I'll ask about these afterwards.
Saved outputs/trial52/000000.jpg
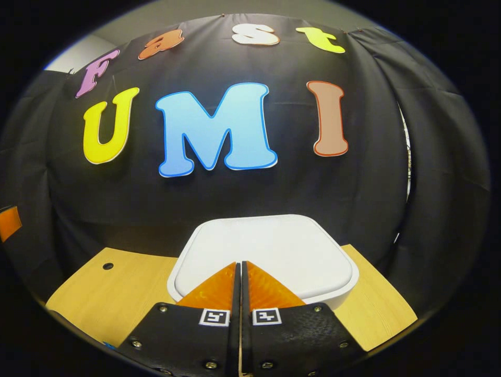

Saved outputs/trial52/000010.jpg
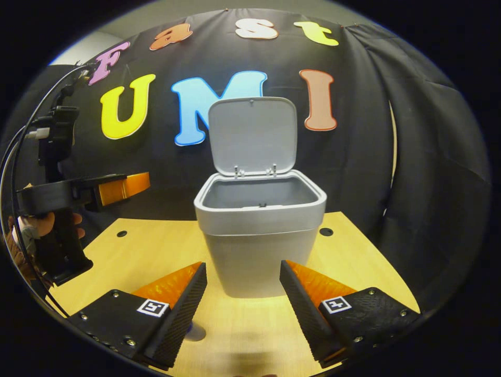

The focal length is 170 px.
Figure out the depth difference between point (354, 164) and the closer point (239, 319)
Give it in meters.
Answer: Approx. 0.340 m.
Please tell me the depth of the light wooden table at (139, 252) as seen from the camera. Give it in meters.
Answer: Approx. 0.448 m.
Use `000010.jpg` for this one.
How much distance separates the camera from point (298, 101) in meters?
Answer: Approx. 0.503 m.
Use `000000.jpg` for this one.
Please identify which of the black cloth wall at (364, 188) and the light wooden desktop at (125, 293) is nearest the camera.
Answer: The light wooden desktop.
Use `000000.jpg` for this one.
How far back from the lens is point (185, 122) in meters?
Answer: Approx. 0.408 m.
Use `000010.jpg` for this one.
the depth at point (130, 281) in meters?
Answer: Approx. 0.323 m.
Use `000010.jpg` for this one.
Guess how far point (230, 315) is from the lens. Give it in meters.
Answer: Approx. 0.273 m.
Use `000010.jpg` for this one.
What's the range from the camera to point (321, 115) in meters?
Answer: Approx. 0.525 m.
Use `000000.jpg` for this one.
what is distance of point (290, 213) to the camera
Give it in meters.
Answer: Approx. 0.516 m.
